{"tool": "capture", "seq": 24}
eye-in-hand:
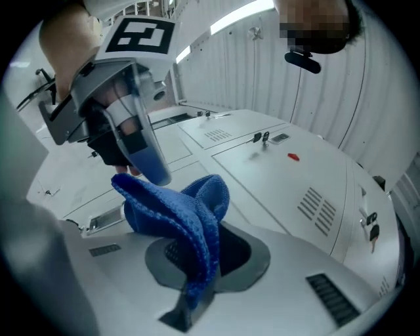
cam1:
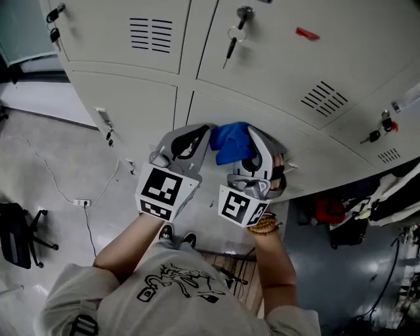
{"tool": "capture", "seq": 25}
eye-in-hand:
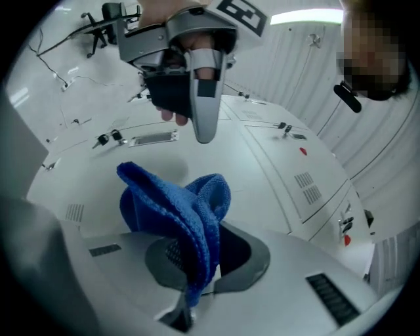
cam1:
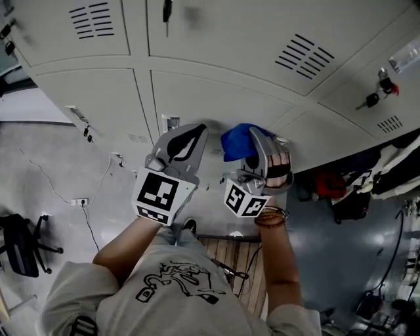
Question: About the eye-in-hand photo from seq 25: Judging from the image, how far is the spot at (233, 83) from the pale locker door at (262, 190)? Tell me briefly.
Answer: It comes to 362 cm.

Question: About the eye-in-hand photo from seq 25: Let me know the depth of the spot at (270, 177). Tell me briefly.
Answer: I'd estimate 16 cm.

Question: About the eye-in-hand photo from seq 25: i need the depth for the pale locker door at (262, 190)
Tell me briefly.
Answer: 14 cm, roughly.

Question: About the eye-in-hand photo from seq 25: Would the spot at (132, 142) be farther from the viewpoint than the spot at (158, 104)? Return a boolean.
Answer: True

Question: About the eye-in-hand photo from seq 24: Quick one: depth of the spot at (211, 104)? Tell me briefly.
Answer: The camera is 239 cm from the spot at (211, 104).

